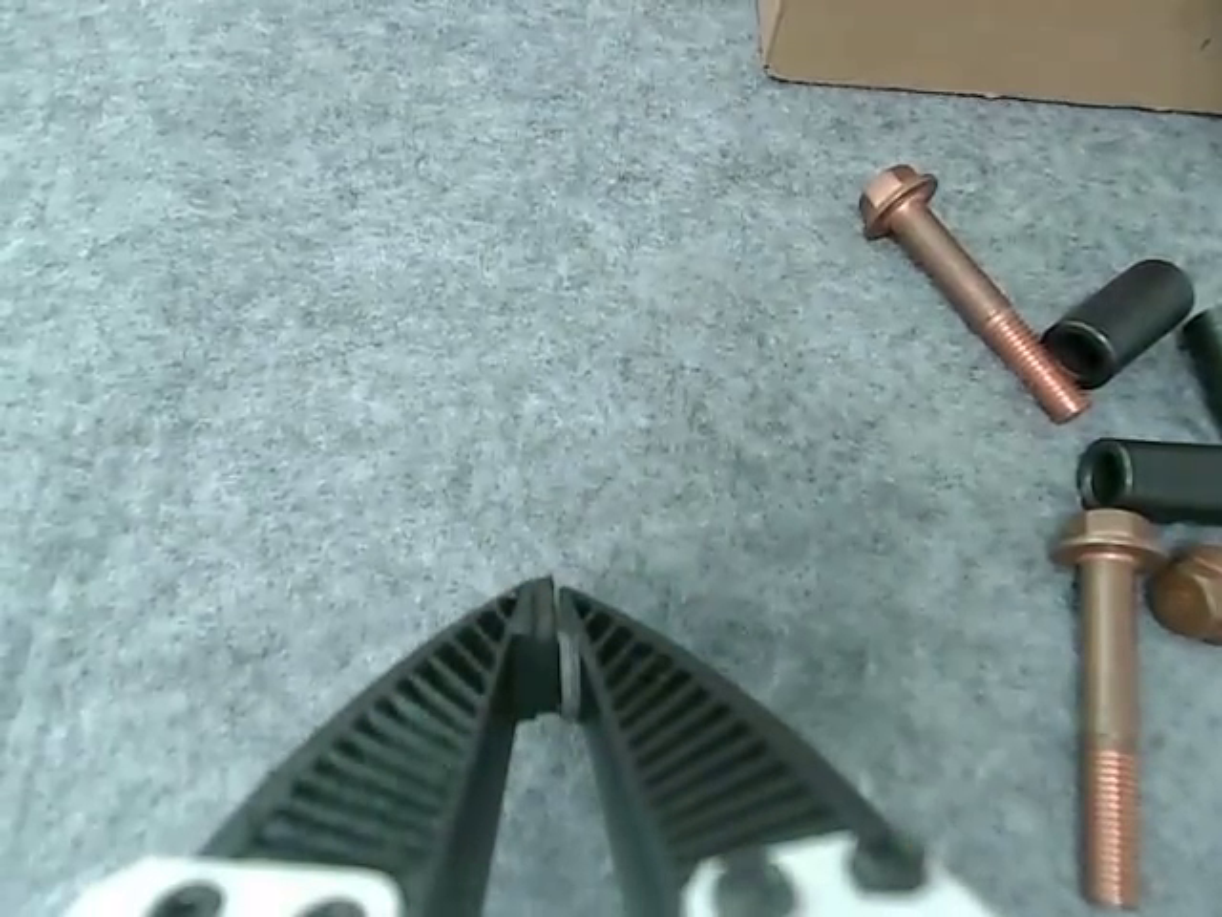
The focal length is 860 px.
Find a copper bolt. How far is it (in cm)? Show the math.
Pixel: (898, 195)
Edge pixels: (879, 176), (1039, 404)
Span in the image = √((1039 − 879)² + (404 − 176)²) = 279 px
Physical span ≈ 6.8 cm
Depth = focal length × physical span ÷ span in the image = 860 × 6.8 ÷ 279 = 21.0 cm
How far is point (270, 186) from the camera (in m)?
0.218
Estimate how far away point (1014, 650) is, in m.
0.177
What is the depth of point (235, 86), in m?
0.232
